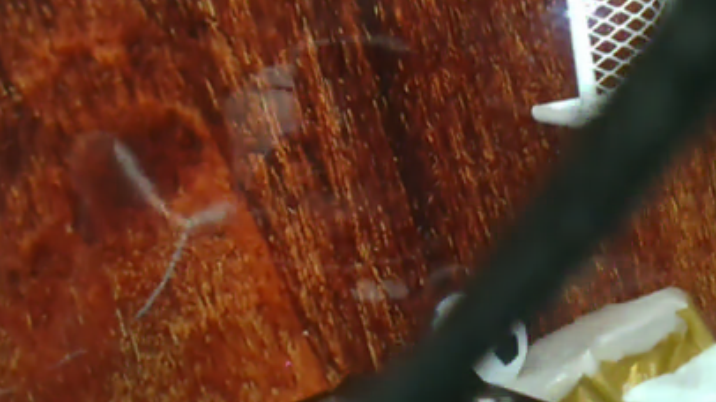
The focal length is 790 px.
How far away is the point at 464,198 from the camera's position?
0.289m

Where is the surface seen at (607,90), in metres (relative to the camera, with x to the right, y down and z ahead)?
(0.075, -0.033, 0.235)

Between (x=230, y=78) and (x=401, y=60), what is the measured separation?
0.196 ft

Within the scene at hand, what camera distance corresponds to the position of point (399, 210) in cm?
28.9

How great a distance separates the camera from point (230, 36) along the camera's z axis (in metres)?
0.275

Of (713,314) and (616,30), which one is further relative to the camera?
(713,314)

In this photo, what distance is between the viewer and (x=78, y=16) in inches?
10.72

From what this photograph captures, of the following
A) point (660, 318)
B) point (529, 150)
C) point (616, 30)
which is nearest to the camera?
point (616, 30)

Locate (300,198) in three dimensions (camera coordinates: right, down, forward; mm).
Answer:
(-20, -1, 286)

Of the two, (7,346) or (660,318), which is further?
(7,346)

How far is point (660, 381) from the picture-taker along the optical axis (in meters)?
0.262

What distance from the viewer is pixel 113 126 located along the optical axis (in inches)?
10.96

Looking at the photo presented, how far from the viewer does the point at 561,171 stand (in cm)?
29.5

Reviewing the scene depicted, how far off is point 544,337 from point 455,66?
106 mm

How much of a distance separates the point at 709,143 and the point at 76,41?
9.02 inches

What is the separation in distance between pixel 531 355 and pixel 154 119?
154mm

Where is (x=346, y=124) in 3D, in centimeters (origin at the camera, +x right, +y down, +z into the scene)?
(-0.4, -2.7, 28.3)

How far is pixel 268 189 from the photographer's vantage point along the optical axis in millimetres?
285

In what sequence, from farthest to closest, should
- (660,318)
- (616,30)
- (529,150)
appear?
(529,150), (660,318), (616,30)

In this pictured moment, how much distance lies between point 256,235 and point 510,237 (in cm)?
9.4

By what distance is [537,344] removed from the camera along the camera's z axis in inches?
11.21

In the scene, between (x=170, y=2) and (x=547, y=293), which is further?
(x=547, y=293)

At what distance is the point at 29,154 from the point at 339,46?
0.110m
